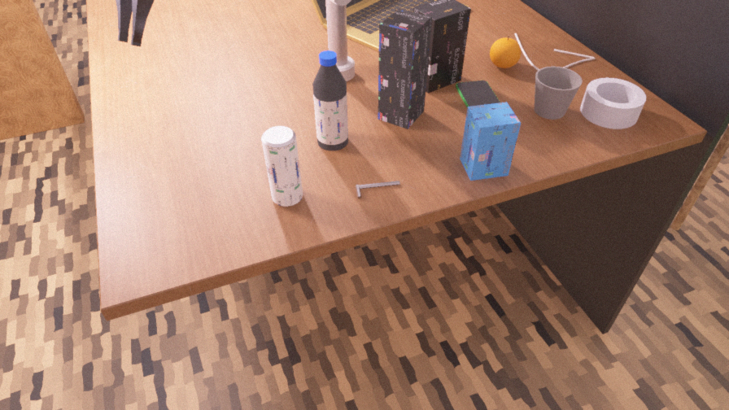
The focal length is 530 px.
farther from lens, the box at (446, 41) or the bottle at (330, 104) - the box
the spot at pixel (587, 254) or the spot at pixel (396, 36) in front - the spot at pixel (396, 36)
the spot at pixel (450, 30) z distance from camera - 106.8 cm
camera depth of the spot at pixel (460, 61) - 113.9 cm
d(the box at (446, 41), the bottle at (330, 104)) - 31.2 cm
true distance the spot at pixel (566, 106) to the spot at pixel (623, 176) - 37.1 cm
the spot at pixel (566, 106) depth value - 105.3 cm
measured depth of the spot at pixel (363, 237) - 86.4 cm
